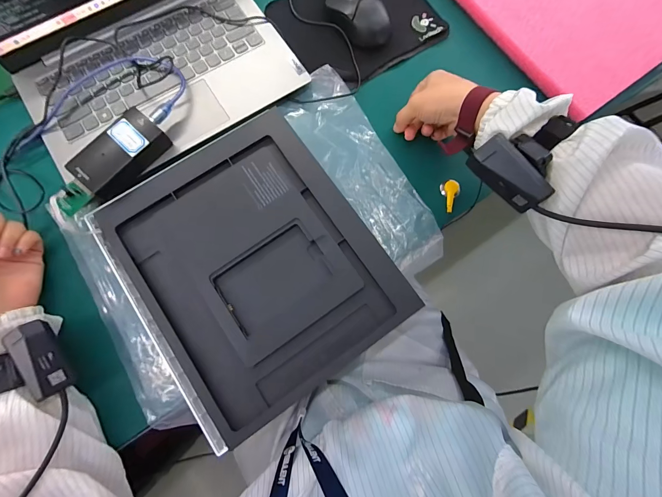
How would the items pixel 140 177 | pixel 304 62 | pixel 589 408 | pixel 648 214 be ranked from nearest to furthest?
1. pixel 589 408
2. pixel 648 214
3. pixel 140 177
4. pixel 304 62

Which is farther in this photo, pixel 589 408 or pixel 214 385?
pixel 214 385

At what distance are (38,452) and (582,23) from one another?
80.4cm

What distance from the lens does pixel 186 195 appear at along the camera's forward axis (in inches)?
13.57

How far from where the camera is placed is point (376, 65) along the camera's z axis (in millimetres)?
415

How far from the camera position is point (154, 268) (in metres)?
0.338

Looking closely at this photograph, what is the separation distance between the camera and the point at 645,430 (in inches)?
6.24

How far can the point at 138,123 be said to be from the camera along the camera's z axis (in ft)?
1.122

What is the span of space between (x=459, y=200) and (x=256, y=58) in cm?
32.6

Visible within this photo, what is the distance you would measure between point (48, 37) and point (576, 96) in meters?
0.691

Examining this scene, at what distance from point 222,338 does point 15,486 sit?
196 millimetres

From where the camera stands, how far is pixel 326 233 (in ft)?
1.116

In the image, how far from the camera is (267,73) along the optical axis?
1.283ft

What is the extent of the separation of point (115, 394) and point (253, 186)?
274mm

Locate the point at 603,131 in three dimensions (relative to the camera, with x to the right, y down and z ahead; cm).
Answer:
(21.2, -9.1, 23.4)

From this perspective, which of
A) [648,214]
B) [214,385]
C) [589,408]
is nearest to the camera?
[589,408]

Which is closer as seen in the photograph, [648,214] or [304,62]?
[648,214]

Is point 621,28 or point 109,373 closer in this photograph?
point 109,373

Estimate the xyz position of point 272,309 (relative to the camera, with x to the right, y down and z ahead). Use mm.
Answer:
(-64, 67, 330)

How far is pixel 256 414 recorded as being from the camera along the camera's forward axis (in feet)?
1.009

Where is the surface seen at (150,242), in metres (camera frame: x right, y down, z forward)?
(-0.205, -0.006, 0.343)

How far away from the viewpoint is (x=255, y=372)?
1.034 ft

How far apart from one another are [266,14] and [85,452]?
1.847 ft
